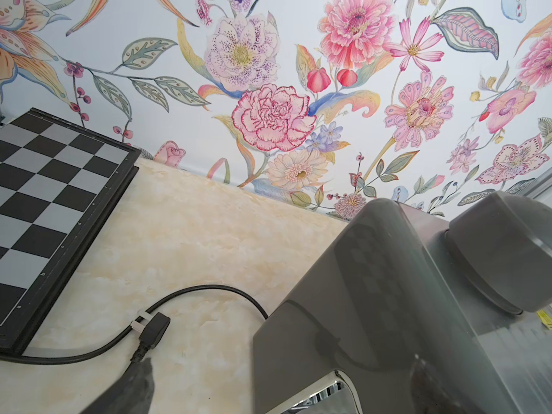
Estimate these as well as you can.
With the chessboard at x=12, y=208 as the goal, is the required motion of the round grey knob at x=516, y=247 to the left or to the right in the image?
left
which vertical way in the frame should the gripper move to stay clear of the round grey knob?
down
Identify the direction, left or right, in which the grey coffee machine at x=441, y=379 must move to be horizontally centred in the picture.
left
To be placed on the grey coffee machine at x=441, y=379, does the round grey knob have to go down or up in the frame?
down
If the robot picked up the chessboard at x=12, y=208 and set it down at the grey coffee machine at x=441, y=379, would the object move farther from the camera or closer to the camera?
closer
